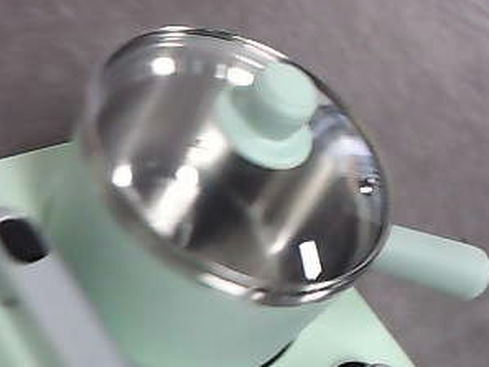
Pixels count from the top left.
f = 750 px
### Find the distance between the steamer and the camera. I need it in cm. A rough figure will do. Leave out the unit.
32

### Where along the depth axis is the knob, counting from the camera in cm? A rough figure will do. Leave out the unit.
33

### The lid, length end to end in cm? A rough figure will do. Leave out the unit.
15

